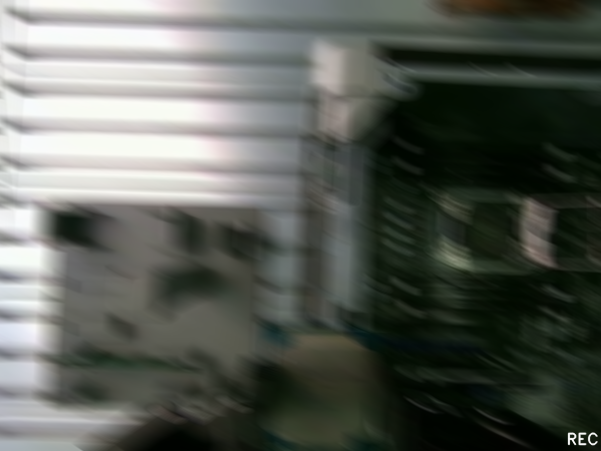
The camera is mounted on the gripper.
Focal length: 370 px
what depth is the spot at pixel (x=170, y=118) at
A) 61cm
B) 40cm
B) 40cm

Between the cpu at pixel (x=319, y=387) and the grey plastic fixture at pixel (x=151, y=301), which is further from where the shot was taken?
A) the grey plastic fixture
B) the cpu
A) the grey plastic fixture

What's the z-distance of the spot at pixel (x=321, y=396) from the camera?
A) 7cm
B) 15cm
B) 15cm

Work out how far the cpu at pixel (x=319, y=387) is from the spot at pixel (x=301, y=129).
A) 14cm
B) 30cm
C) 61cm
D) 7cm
B) 30cm

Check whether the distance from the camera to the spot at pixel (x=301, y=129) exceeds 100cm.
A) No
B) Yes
A) No

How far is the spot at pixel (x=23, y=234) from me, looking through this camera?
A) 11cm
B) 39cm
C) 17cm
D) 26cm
B) 39cm

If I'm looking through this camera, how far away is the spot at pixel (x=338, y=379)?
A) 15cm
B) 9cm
A) 15cm

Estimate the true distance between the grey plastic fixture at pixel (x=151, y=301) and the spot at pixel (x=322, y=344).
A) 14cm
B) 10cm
A) 14cm

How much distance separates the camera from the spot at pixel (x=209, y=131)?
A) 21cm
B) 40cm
B) 40cm

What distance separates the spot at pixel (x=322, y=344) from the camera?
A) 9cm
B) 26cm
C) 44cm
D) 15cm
D) 15cm

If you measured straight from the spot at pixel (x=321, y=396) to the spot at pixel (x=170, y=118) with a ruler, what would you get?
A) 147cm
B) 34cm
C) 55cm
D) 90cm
B) 34cm

